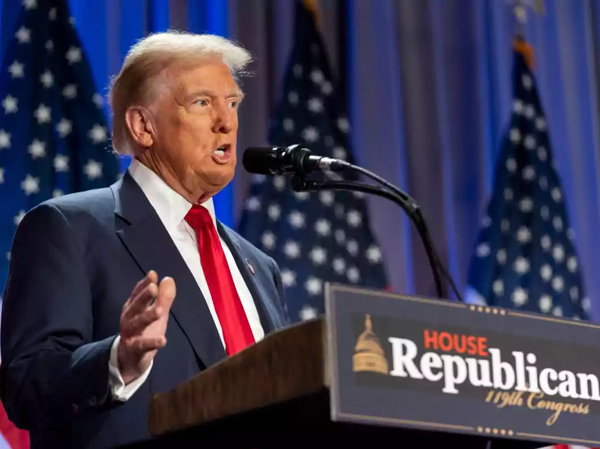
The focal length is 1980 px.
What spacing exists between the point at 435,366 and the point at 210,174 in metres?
1.84

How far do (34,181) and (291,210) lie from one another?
148cm

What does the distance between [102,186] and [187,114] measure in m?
2.45

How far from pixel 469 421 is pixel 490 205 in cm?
642

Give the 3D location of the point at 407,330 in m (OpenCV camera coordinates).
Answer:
(0.13, 0.13, 2.46)

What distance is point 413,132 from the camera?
8.76 metres

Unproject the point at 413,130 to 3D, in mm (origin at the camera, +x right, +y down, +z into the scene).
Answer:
(502, -416, 8773)

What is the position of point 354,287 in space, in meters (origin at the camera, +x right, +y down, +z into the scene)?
(0.07, 0.08, 2.41)

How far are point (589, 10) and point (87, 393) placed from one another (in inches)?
289

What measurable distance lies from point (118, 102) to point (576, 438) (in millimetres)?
2137

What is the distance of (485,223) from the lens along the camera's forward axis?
28.8ft

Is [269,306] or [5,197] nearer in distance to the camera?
[269,306]

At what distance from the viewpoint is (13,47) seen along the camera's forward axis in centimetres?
679

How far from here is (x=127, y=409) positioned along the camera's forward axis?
11.0 feet

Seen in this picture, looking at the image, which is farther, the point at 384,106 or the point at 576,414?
the point at 384,106

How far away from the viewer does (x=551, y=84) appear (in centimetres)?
955

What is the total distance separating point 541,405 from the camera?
2636 millimetres

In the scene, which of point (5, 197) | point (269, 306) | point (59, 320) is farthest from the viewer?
point (5, 197)

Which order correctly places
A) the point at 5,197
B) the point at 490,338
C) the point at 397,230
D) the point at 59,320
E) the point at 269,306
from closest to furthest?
the point at 490,338, the point at 59,320, the point at 269,306, the point at 5,197, the point at 397,230

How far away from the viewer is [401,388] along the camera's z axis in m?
2.41

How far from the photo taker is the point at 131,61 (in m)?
4.48

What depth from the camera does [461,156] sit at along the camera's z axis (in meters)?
8.94

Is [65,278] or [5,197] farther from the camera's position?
[5,197]
